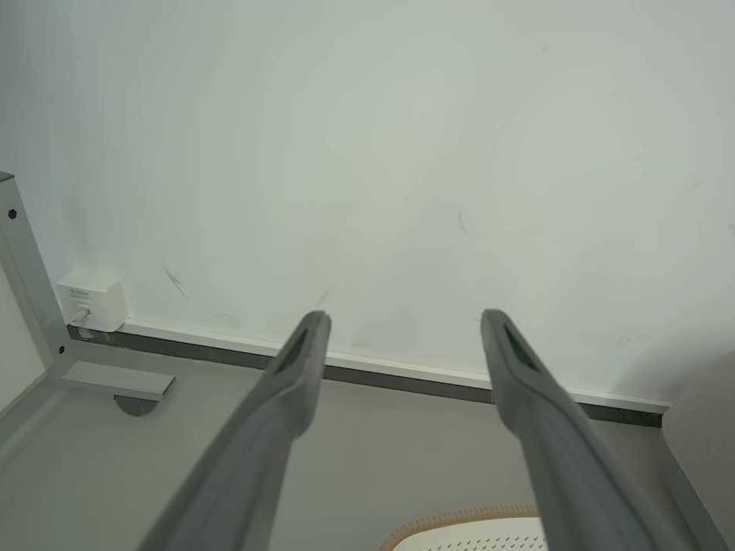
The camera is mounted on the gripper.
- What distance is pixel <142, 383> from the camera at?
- 61.2cm
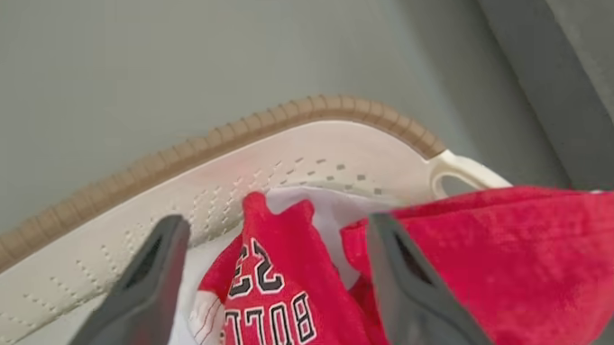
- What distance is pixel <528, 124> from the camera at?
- 48.9cm
